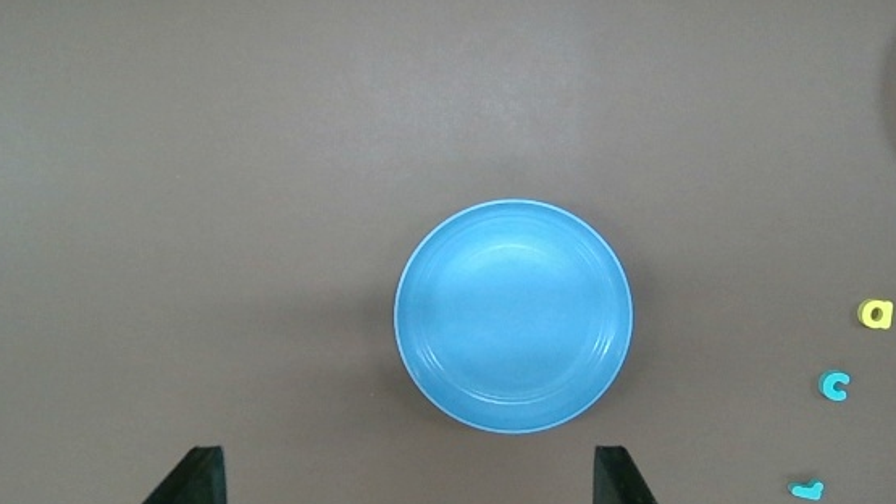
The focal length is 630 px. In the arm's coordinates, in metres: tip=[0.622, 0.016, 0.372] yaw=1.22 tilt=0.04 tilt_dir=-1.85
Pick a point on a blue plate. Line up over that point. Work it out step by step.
Blue plate: pixel (512, 298)
Going straight down, the gripper lands at: (458, 256)
Offset right in the image ≈ 0.045 m
Offset up in the image ≈ -0.037 m
Image right, in the arm's axes = (cos(yaw), sin(yaw)) = (cos(1.22), sin(1.22)) = (0.344, 0.939)
Image up, in the arm's axes = (-sin(yaw), cos(yaw)) = (-0.939, 0.344)
Move = offset right × image right + offset up × image up = 0.045 × (0.344, 0.939) + (-0.037) × (-0.939, 0.344) = (0.050, 0.030) m
Target = tip + move = (0.622, 0.016) + (0.050, 0.030) = (0.672, 0.046) m
Length of the move = √(0.050² + 0.030²) = 0.058 m
Lined up before moving (within 0.02 m)? 0.058 ≥ 0.02, so no
